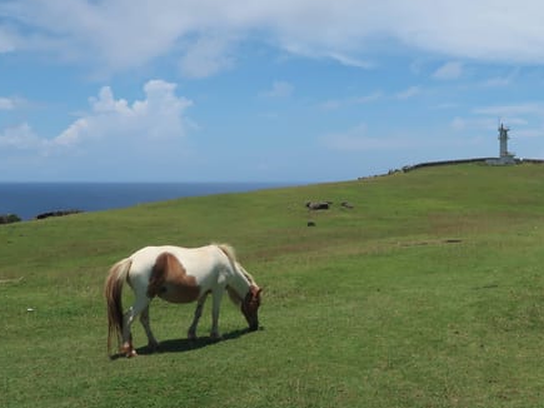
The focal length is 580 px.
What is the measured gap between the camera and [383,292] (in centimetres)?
2035

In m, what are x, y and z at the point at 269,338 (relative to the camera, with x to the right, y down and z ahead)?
(-0.05, 3.38, 14.80)

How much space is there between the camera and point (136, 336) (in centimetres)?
1667

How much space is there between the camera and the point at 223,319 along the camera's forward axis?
60.0 ft

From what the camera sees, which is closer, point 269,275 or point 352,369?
point 352,369

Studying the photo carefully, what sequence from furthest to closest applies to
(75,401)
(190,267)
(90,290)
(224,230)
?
(224,230)
(90,290)
(190,267)
(75,401)

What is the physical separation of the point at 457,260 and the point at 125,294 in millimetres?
13991

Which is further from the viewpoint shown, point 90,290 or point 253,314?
point 90,290

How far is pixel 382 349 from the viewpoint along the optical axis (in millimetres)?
13382

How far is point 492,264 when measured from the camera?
78.4ft

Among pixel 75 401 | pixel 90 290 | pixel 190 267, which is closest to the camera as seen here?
pixel 75 401

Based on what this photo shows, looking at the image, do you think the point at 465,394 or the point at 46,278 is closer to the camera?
the point at 465,394

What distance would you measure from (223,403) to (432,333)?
20.9 feet

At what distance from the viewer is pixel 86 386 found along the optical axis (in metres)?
11.4

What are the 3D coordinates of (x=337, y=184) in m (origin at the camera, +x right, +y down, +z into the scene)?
(8.25, -2.45, 73.50)

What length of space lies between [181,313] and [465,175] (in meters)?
63.8

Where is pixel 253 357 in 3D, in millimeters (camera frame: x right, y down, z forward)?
(-405, 3373, 13006)

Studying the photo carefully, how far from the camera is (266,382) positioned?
11.4 metres

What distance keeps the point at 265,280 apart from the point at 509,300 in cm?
958

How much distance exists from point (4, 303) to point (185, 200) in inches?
1489

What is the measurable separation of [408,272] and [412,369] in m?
12.0

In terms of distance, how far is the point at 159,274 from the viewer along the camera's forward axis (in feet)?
45.3

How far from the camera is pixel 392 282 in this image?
22.0 m
